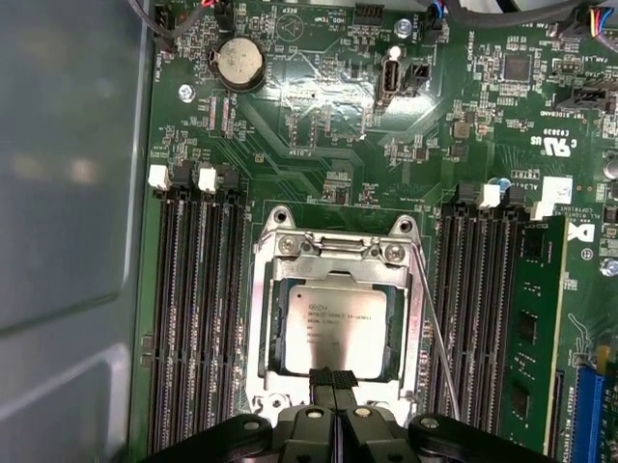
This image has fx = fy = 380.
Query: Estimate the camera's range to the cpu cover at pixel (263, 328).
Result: 7 inches
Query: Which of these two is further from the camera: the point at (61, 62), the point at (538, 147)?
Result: The point at (538, 147)
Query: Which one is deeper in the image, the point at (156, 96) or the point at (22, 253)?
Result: The point at (156, 96)
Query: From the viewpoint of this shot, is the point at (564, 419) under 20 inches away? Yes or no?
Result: Yes
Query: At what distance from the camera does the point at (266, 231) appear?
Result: 7 inches
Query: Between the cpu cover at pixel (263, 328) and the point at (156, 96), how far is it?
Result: 5 inches
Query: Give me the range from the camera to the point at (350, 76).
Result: 7 inches
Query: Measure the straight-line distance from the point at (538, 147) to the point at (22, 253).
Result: 8 inches
